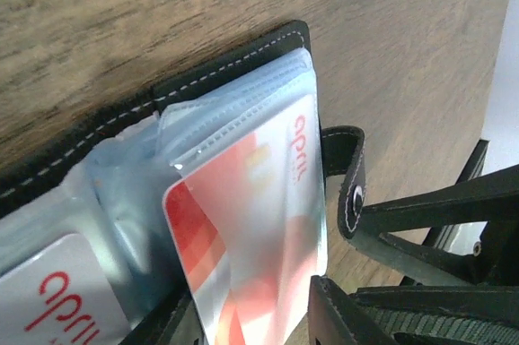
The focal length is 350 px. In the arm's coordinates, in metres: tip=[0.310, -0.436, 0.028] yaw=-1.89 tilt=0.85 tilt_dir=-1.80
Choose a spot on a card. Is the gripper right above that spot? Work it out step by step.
Card: at (250, 223)
Where the gripper would land: (249, 295)
Error right in the image ≈ 0.000 m
Error up in the image ≈ 0.023 m
Image right, in the arm's axes = (cos(yaw), sin(yaw)) = (cos(-1.89), sin(-1.89)) = (-0.314, -0.949)
Image up, in the arm's axes = (-sin(yaw), cos(yaw)) = (0.949, -0.314)
Move = error right × image right + error up × image up = 0.000 × (-0.314, -0.949) + 0.023 × (0.949, -0.314) = (0.022, -0.007) m
New position = tip + move = (0.310, -0.436) + (0.022, -0.007) = (0.332, -0.443) m
Length of the move = √(0.022² + (-0.007)²) = 0.023 m
Lined up (within 0.02 m)? 0.023 ≥ 0.02, so no
